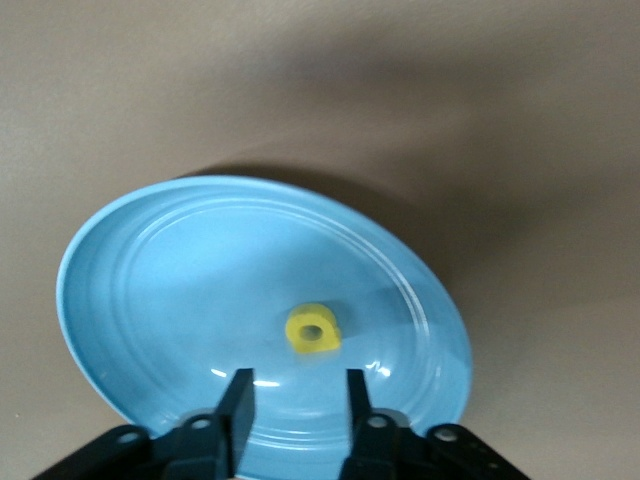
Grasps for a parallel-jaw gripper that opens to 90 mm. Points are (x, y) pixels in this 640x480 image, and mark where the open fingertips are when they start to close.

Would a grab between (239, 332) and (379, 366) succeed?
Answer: No

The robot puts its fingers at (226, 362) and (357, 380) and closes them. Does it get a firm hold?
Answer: No

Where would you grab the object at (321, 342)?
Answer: [[268, 328], [361, 323]]

